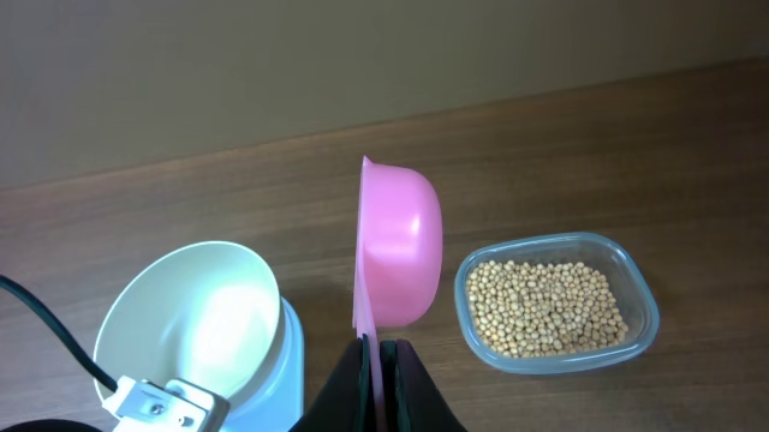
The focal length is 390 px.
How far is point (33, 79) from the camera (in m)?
0.499
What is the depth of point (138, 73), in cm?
50.8
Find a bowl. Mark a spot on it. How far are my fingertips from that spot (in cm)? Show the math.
Where the fingertips would meet: pixel (379, 358), depth ≈ 9.5 cm
Bowl: pixel (589, 247), depth ≈ 37.0 cm
Ahead = object depth - fingertip depth = 37.0 - 9.5 = 27.5 cm
Right of the fingertips ≈ 19.9 cm
Down from the fingertips ≈ -0.4 cm
Distance = sqrt(ahead^2 + right^2 + down^2) = sqrt(27.5^2 + 19.9^2 + (-0.4)^2) = 33.9 cm
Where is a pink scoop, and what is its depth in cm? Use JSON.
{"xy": [399, 253], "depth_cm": 10.4}
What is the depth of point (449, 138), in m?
0.570
